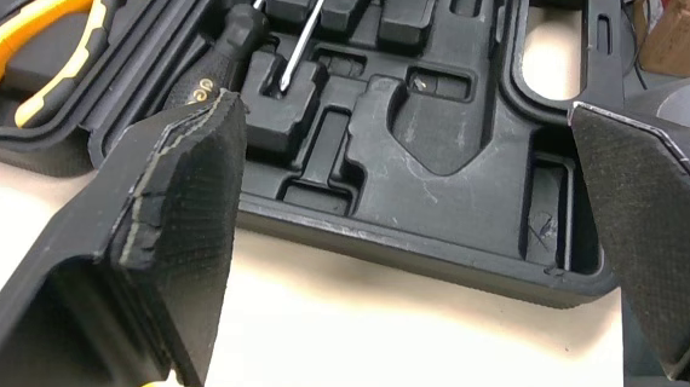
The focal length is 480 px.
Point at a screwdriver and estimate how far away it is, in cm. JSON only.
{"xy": [222, 69], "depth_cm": 19.8}
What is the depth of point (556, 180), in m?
0.185
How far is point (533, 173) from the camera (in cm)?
18.5
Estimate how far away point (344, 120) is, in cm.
19.9
